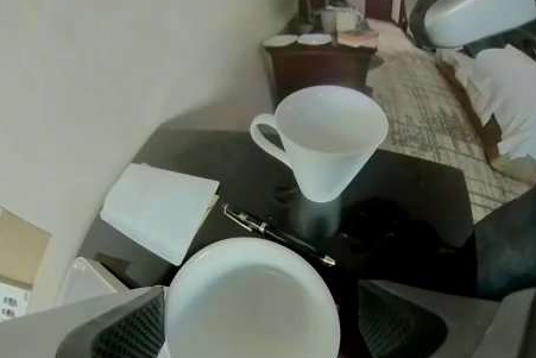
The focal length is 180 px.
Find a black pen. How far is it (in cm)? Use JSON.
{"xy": [243, 219], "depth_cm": 21.4}
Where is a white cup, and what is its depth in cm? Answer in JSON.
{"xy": [351, 125], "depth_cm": 15.3}
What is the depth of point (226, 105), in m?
0.563
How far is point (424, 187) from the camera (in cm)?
18.7
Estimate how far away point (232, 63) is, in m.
0.529
